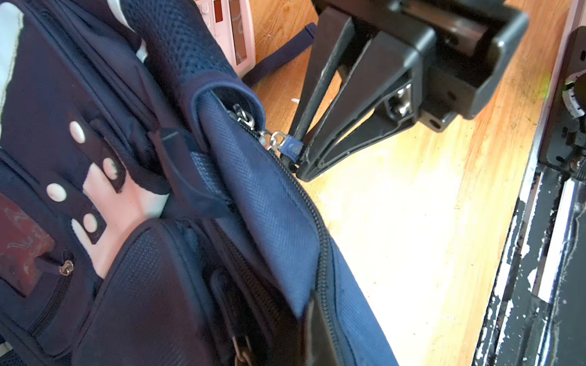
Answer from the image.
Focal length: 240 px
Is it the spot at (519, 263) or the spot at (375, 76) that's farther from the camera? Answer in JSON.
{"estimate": "spot at (519, 263)"}
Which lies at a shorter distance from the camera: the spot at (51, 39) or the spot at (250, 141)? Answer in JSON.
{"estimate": "spot at (250, 141)"}
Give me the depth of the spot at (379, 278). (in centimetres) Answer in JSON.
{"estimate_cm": 28.4}
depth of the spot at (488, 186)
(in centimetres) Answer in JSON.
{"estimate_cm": 29.0}
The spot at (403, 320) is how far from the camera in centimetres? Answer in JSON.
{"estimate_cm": 27.8}
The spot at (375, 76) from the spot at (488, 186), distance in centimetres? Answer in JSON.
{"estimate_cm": 28.6}
